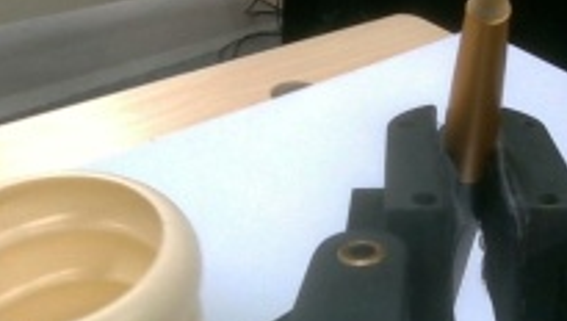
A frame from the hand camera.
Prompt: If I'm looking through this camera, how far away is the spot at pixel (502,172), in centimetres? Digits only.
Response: 8

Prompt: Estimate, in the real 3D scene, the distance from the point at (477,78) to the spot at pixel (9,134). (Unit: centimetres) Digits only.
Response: 46

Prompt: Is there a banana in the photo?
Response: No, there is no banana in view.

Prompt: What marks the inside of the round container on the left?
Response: Curved, ring-like ridges

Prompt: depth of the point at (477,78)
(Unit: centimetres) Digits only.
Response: 8

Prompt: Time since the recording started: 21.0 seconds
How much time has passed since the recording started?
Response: 21.0 seconds

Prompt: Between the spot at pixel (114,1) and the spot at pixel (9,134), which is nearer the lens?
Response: spot at pixel (9,134)

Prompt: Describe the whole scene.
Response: A dark gripper holds a brownish-gold tapered rod upright at the right. A cream-coloured rounded bowl sits at the lower left, and a large white sheet or board covers much of a light wooden table. The background is dark and grey, with some thin cables near the top.

